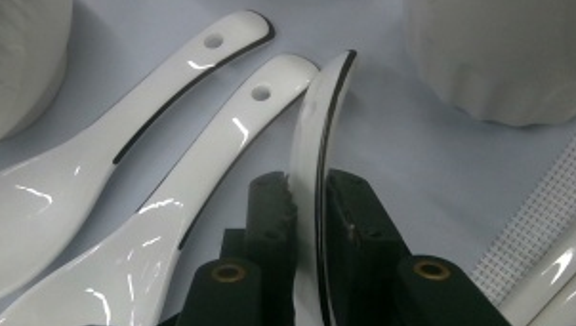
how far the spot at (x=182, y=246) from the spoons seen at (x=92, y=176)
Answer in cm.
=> 3.9 centimetres
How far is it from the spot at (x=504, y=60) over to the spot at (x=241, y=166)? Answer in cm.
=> 7.5 centimetres
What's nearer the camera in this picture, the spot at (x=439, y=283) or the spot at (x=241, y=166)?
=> The spot at (x=439, y=283)
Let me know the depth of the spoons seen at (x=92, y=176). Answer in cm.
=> 12.6 centimetres
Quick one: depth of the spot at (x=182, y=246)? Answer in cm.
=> 11.2 centimetres
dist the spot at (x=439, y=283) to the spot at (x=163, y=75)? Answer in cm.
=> 10.3 centimetres
